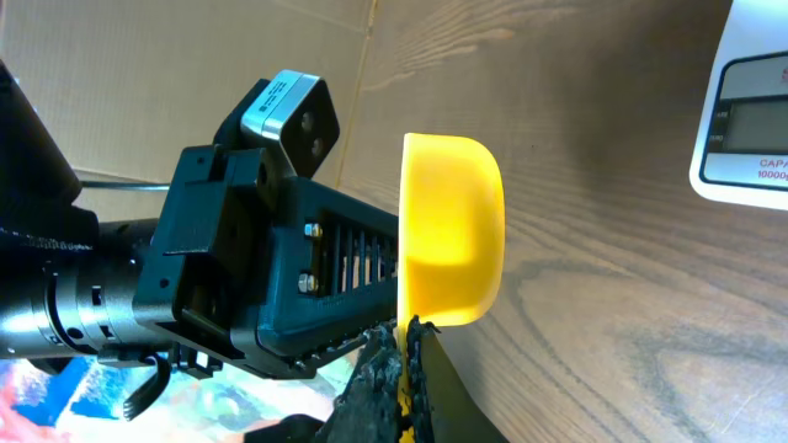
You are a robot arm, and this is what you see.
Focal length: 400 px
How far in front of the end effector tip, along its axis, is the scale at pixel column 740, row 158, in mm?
98 millimetres more.
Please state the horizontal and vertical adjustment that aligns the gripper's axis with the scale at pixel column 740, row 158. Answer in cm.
You'd move 15.3 centimetres right and 2.4 centimetres up.
